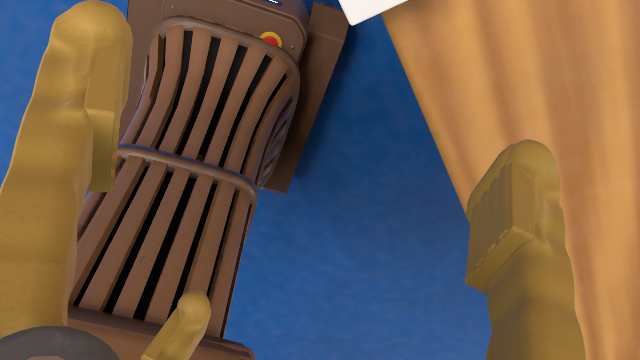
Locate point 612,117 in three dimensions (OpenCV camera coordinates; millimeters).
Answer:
(274, -59, 453)

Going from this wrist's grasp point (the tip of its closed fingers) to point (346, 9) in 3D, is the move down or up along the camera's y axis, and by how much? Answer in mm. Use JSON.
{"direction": "up", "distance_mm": 111}

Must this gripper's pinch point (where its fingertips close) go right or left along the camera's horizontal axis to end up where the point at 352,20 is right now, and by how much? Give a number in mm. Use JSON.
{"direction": "right", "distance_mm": 25}

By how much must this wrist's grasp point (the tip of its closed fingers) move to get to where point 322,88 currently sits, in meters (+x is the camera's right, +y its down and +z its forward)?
(0.006, -0.197, 0.995)

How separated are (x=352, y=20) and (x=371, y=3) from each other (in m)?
0.02

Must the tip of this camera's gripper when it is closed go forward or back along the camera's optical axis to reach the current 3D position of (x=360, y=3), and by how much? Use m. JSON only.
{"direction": "forward", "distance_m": 0.225}

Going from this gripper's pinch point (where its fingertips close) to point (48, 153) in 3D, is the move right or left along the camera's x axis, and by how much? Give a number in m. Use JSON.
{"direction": "left", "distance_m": 0.045}

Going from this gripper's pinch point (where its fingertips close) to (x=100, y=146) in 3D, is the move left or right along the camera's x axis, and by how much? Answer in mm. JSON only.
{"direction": "left", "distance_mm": 43}

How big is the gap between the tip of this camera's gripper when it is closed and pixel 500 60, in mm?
338

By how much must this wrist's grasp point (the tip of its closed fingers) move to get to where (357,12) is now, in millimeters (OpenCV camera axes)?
(28, -109, 230)

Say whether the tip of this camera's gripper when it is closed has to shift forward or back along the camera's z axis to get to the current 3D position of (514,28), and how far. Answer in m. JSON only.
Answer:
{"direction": "forward", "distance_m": 0.268}

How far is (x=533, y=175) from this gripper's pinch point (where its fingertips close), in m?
0.06

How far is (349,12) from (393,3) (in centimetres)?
3.3

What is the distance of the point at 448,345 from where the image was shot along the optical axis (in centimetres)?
201.5

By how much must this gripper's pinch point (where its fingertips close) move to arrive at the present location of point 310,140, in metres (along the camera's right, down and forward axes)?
(-0.027, -0.096, 1.248)

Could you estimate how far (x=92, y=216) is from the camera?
66.9cm

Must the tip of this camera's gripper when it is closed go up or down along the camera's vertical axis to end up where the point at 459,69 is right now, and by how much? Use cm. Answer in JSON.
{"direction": "up", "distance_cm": 8.1}

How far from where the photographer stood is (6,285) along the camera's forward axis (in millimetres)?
62

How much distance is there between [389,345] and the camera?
2.03 meters
